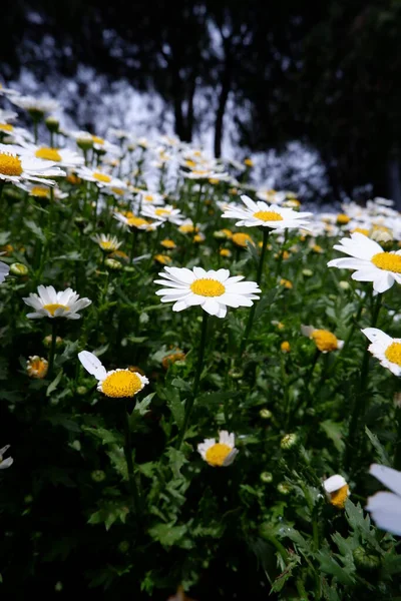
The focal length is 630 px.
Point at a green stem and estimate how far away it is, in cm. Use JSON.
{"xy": [195, 380], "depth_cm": 24.5}
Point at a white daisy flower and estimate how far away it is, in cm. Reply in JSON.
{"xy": [206, 289], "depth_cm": 24.0}
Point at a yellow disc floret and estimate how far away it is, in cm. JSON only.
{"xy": [121, 384], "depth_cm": 22.5}
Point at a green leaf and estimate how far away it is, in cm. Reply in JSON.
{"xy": [378, 448], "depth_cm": 22.3}
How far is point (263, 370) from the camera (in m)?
0.326
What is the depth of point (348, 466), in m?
0.284
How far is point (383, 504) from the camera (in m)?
0.164
